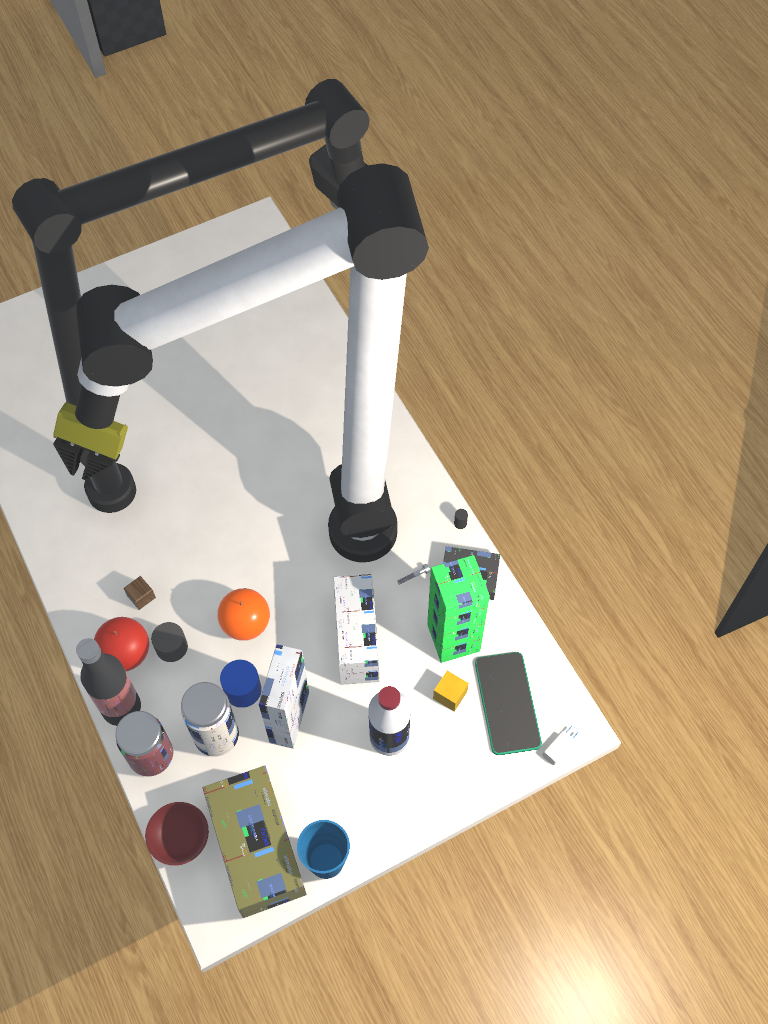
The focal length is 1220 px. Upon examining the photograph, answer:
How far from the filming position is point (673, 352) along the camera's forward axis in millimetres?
2880

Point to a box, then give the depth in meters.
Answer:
[284,696], 1.655 meters

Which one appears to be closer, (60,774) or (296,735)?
(296,735)

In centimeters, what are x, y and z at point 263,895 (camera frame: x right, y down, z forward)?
(-16.1, 51.3, 163.7)

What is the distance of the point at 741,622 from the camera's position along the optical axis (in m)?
2.51

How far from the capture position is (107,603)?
75.24 inches

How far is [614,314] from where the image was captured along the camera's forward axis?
9.627 ft

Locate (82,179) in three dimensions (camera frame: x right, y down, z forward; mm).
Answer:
(-777, -857, 3149)

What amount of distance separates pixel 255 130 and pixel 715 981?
5.511ft

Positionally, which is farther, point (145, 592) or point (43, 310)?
point (43, 310)

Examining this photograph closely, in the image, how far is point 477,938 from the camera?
2.26 m

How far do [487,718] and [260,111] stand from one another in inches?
80.91

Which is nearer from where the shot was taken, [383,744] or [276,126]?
[276,126]

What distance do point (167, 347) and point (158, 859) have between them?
894 millimetres

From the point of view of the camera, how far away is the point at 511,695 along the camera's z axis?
182.7 centimetres

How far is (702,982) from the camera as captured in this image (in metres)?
2.22

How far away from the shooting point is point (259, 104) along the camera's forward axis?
128.85 inches

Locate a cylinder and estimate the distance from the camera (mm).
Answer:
[241,683], 1791 mm

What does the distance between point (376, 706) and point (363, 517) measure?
298 mm
